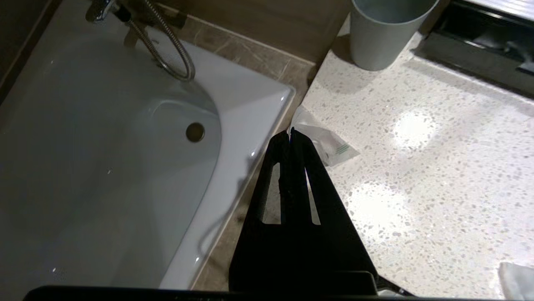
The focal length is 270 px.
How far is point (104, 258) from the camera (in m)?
0.953
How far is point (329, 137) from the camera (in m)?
0.305
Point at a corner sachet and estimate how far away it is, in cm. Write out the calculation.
Position in the image: (333, 146)
Edges: (293, 118), (345, 161)
Size in the image = sqrt((345 - 293)^2 + (161 - 118)^2) = 67 px
Actual size ≈ 8.1 cm
Distance from the camera = focal length * actual size / size in the image = 270 * 8.1 / 67 = 32.6 cm
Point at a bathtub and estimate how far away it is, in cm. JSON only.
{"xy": [104, 167], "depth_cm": 108.5}
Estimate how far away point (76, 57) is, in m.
0.834
